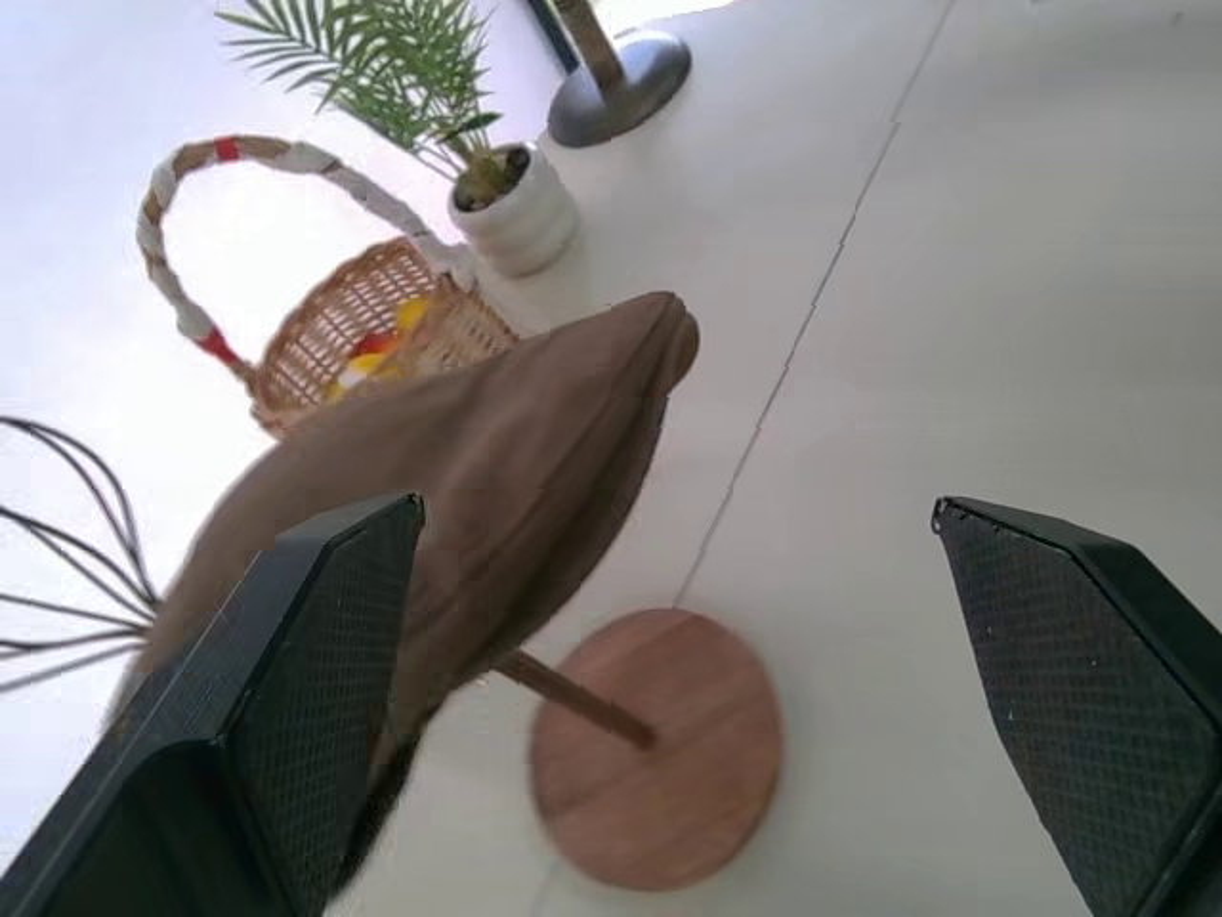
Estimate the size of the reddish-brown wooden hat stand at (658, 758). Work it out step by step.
True span ≈ 13.6 cm
Edge pixels: (614, 624), (699, 880)
Span in pixels = √((699 - 614)² + (880 - 624)²) = 270 px
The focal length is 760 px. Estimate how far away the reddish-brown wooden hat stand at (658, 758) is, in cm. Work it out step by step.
Distance from the camera = focal length × true span / span in pixels = 760 × 13.6 / 270 = 38.3 cm
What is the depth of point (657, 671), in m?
0.399
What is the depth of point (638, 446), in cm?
14.9
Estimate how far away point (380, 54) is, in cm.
52.3
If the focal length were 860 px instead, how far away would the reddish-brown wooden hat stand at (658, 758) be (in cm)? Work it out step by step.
Distance from the camera = focal length × true span / span in pixels = 860 × 13.6 / 270 = 43.3 cm
